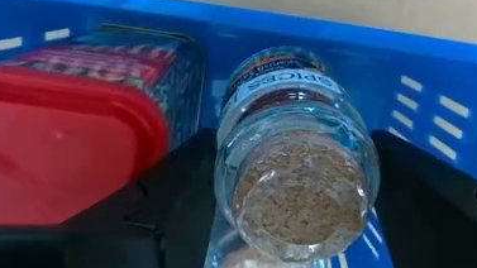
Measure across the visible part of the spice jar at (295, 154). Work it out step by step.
Physical size ≈ 3.4 cm
Opposite edges: (218, 154), (375, 154)
Apparent size = 375 - 218 = 157 px
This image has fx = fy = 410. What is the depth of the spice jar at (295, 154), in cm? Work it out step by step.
Distance = focal length × physical size / apparent size = 410 × 3.4 / 157 = 8.9 cm
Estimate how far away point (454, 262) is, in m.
0.066
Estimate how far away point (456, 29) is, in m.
0.160
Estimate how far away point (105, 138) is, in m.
0.081
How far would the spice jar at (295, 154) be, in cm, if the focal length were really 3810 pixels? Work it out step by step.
Distance = focal length × physical size / apparent size = 3810 × 3.4 / 157 = 82.5 cm
